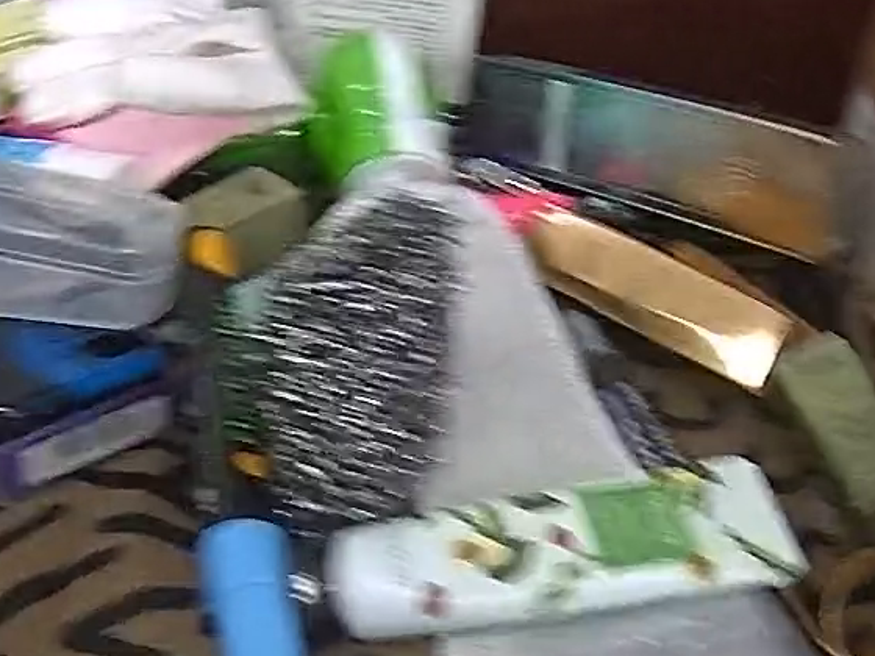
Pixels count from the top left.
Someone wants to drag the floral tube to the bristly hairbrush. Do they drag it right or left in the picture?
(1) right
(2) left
2

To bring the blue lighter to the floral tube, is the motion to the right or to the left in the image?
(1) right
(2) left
1

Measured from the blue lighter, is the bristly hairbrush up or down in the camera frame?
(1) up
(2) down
1

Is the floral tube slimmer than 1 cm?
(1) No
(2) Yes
1

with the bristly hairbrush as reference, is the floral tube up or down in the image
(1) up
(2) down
2

